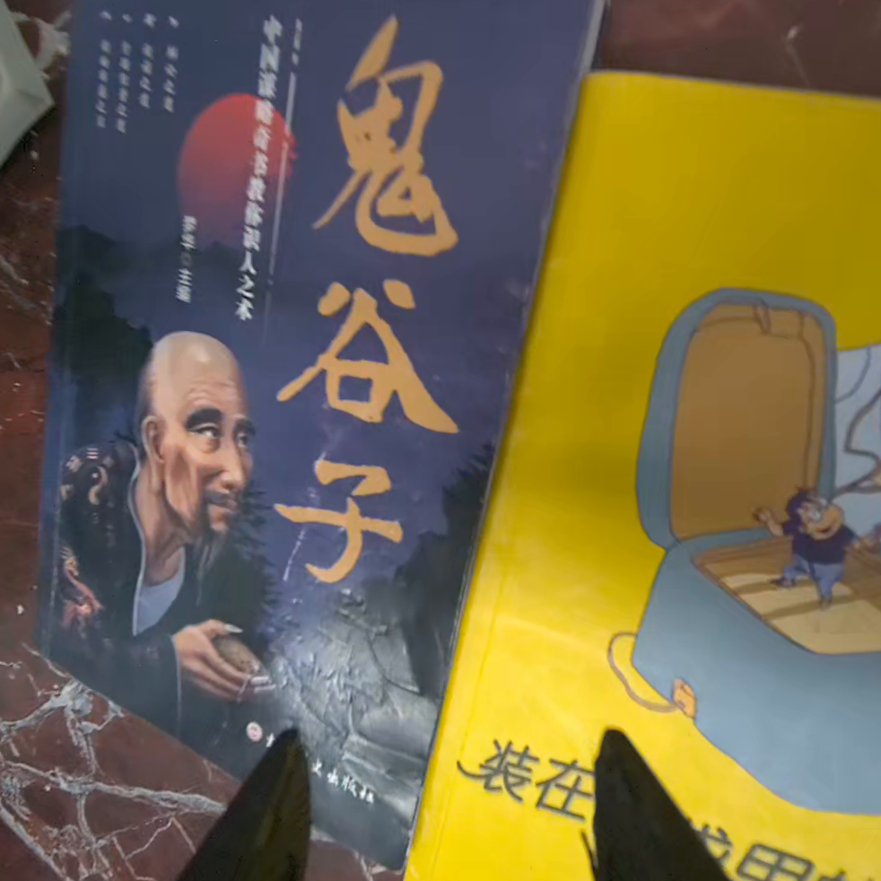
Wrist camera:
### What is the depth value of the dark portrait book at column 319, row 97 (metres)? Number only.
0.147

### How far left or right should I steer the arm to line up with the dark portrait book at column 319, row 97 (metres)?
0.032 to the left

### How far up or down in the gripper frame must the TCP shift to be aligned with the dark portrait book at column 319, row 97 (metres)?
0.087 up

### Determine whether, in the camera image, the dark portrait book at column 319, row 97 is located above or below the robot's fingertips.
above

